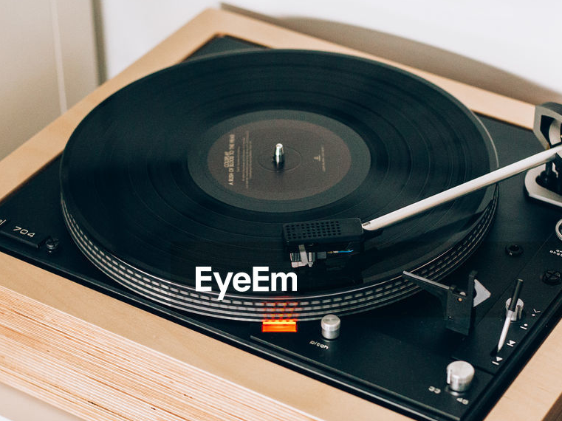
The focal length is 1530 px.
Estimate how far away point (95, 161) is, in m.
0.99
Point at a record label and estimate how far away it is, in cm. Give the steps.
Location: (299, 170)
Edge pixels: (187, 162), (369, 159)
Apparent size = √((369 − 187)² + (162 − 159)²) = 182 px
True size ≈ 11.9 cm
Depth = focal length × true size / apparent size = 1530 × 11.9 / 182 = 100.0 cm
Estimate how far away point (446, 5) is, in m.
1.16
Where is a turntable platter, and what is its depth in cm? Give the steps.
Location: (242, 193)
Edge pixels: (61, 186), (495, 163)
Apparent size = √((495 − 61)² + (186 − 163)²) = 435 px
True size ≈ 28.1 cm
Depth = focal length × true size / apparent size = 1530 × 28.1 / 435 = 98.8 cm
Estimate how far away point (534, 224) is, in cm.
99.1
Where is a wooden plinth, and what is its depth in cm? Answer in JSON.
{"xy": [289, 408], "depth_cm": 87.3}
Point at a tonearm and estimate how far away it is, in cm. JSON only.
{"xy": [558, 173], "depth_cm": 99.4}
